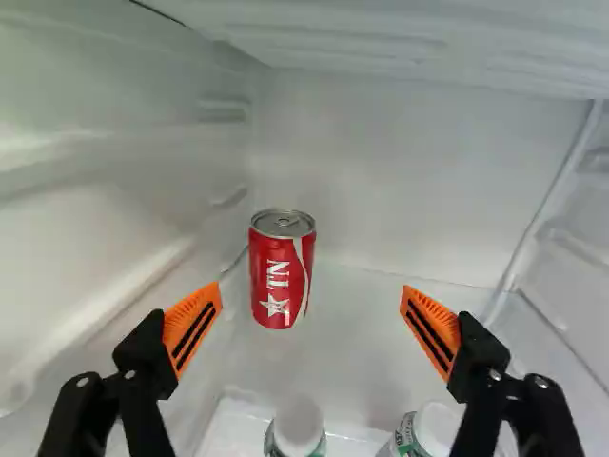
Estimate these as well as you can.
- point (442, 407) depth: 20 centimetres.
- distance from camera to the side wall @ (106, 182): 12 centimetres.
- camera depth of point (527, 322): 28 centimetres.
